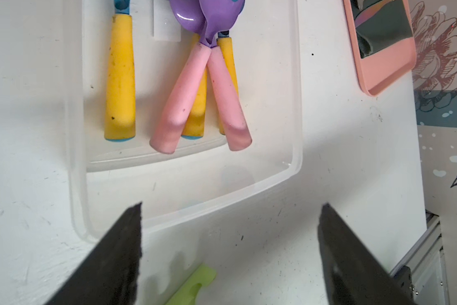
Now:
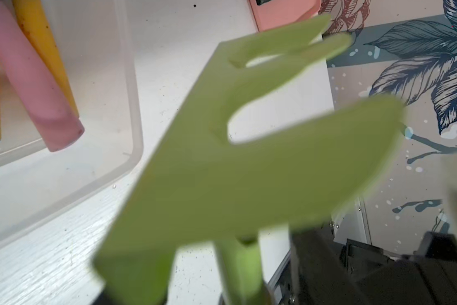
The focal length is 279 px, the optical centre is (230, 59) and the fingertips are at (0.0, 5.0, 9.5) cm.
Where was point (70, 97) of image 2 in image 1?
[243, 115]
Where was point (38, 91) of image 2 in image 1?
[233, 108]
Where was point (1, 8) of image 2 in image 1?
[218, 50]
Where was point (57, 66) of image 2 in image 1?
[237, 92]
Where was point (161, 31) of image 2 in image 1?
[289, 73]
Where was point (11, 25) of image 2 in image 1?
[222, 62]
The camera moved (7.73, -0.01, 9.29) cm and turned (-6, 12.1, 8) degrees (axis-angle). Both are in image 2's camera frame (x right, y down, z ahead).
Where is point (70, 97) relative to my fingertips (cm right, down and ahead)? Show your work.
Match in image 1: (243, 115)
Lens distortion: small
With the camera's turn undone = (243, 115) rotated by (6, -12.1, -8) degrees = (190, 87)
Shift in x = 190 - 70 = 120 px
Pixels from centre = 190 - 230 = -40 px
Depth = (focal length * move right - pixels from centre * move ahead) / shift = (279 * 7.73 - (-40) * 9.29) / 120 = (2156.67 - (-371.6)) / 120 = 2528.27 / 120 = 21.1 cm
Right of the camera ≈ -12.1 cm
Down from the camera ≈ 2.7 cm
From the fingertips = (right, down, depth) - fingertips = (-12.1, 2.7, 21.1) - (0.0, 5.0, 9.5) = (-12.1, -2.3, 11.6) cm
Between the fingers? no
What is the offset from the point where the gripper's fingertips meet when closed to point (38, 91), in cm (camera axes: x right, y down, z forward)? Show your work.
Match in image 1: (233, 108)
Lens distortion: small
With the camera's turn undone = (233, 108) rotated by (6, -12.1, -8) degrees = (179, 82)
Shift in x = 179 - 38 = 141 px
Pixels from centre = 179 - 230 = -51 px
Depth = (focal length * move right - pixels from centre * move ahead) / shift = (279 * 7.73 - (-51) * 9.29) / 141 = (2156.67 - (-473.79)) / 141 = 2630.46 / 141 = 18.7 cm
Right of the camera = (x - centre x) * depth / focal length = (38 - 230) * 18.7 / 279 = -12.9 cm
Down from the camera = (y - centre y) * depth / focal length = (91 - 59) * 18.7 / 279 = 2.1 cm
From the fingertips = (right, down, depth) - fingertips = (-12.9, 2.1, 18.7) - (0.0, 5.0, 9.5) = (-12.9, -2.9, 9.2) cm
Between the fingers? no
